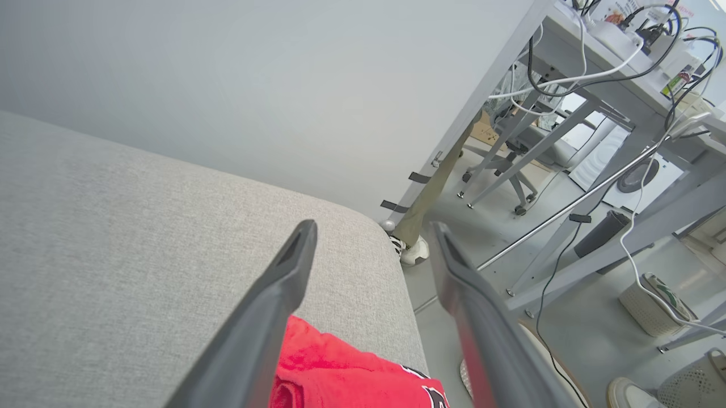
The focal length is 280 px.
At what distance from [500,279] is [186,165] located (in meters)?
1.244

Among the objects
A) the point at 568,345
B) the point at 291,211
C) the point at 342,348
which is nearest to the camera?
the point at 342,348

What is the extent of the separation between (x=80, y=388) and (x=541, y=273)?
51.43 inches

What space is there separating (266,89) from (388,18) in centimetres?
22.9

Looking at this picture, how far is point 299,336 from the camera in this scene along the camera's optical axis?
0.239 meters

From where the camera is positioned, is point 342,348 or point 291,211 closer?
point 342,348

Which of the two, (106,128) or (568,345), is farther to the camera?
(568,345)

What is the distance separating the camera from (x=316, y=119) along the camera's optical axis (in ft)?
1.693

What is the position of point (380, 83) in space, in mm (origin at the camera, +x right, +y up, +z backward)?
(32, 205, -477)

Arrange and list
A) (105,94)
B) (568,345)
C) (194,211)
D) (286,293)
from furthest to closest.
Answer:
(568,345), (105,94), (194,211), (286,293)

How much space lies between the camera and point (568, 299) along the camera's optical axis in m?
1.263

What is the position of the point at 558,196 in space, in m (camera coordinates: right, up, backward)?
(1.641, 0.051, -2.294)

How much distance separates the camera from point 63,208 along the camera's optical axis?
249mm

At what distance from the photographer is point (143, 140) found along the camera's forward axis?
537 mm

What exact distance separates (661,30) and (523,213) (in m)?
1.382

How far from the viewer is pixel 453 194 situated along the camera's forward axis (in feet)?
5.443

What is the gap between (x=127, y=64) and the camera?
45.0cm

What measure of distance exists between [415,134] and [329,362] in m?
0.423

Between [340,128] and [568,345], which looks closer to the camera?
[340,128]

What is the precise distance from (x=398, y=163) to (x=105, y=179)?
45.9cm

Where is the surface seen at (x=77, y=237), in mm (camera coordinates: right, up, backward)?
(-251, -30, -237)

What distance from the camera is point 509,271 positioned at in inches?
50.78

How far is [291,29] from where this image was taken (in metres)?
0.423
